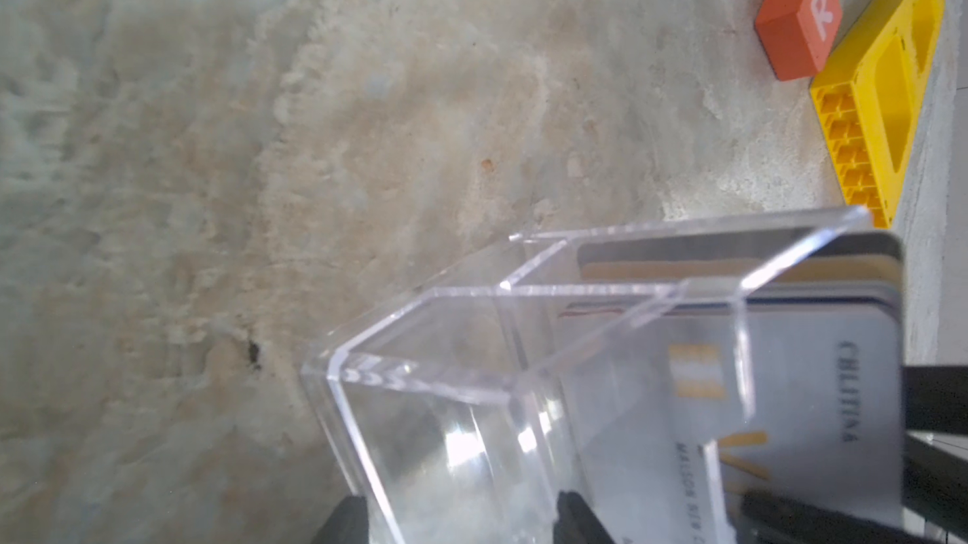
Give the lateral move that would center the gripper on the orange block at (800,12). Best guess: 0.154 m to the right.
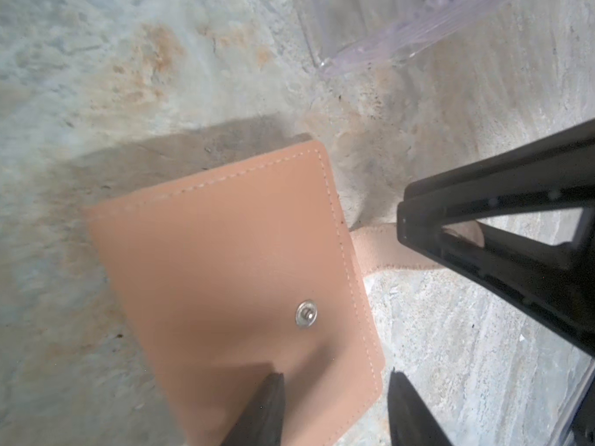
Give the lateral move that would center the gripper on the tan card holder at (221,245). Best guess: 0.034 m to the left.
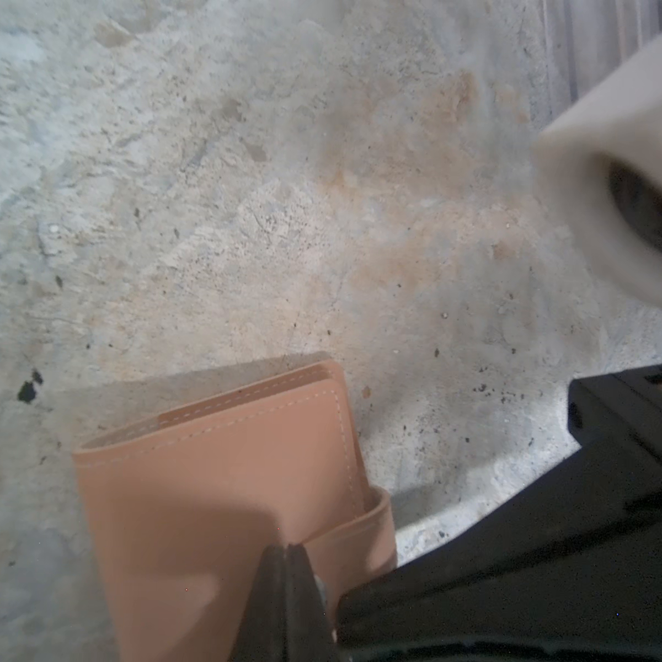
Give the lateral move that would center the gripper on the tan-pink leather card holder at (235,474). Best guess: 0.011 m to the left.
